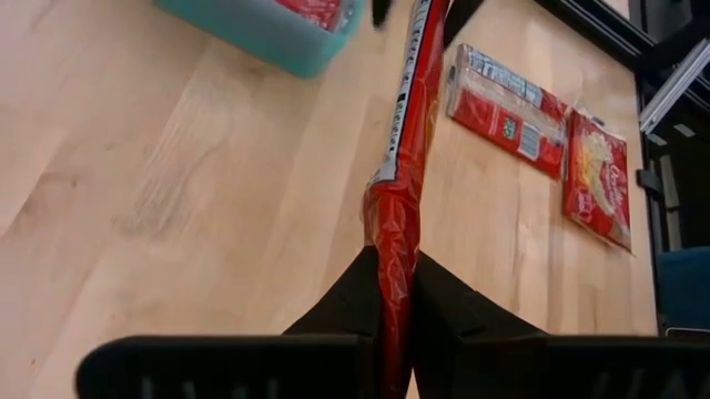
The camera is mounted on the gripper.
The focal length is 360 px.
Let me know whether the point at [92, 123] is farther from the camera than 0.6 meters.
No.

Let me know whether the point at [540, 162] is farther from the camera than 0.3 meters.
Yes.

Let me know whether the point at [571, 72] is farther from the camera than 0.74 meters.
No.

